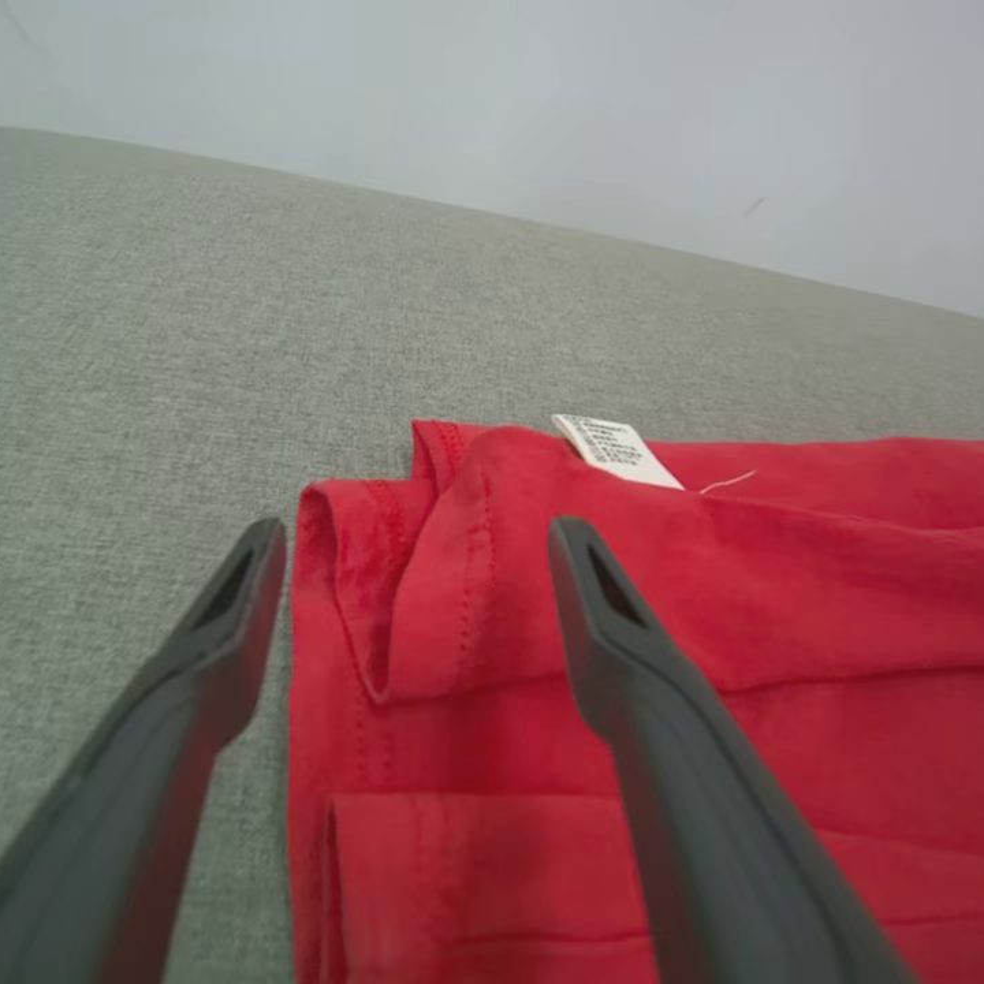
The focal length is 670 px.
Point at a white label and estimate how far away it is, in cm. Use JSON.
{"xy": [606, 442], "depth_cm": 17.7}
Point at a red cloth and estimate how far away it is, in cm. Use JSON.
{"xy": [958, 610], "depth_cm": 16.4}
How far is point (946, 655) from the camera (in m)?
0.159
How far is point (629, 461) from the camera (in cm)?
17.0
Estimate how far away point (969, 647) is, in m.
0.161
